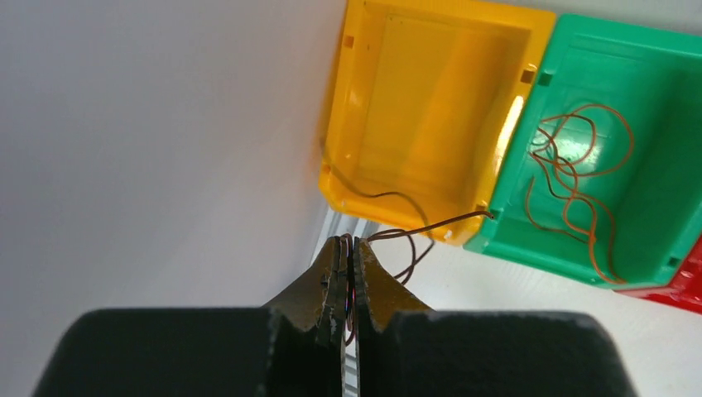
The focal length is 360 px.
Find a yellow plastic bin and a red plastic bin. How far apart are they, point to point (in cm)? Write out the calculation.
Yellow plastic bin: pixel (439, 59), depth ≈ 28.5 cm
Red plastic bin: pixel (680, 294), depth ≈ 23.8 cm
Gap in the image plane ≈ 23.1 cm
Depth gap = 28.5 - 23.8 = 4.7 cm
Straight-line distance = sqrt(gap in the image plane^2 + depth gap^2) = sqrt(23.1^2 + 4.7^2) = 23.6 cm
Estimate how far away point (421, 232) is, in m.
0.306
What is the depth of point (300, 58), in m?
0.199
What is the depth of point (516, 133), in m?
0.223
